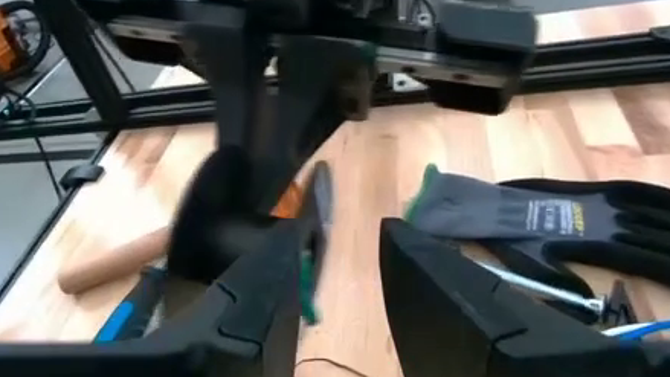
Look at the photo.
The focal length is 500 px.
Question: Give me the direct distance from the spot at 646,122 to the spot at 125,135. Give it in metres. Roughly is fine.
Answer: approximately 0.64 metres

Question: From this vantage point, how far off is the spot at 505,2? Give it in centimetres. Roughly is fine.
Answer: approximately 248 centimetres

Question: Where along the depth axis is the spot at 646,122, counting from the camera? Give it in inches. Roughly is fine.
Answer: approximately 20 inches

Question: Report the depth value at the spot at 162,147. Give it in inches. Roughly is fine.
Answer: approximately 26 inches

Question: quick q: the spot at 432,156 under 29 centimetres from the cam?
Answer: no

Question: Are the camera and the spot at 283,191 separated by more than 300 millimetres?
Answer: no

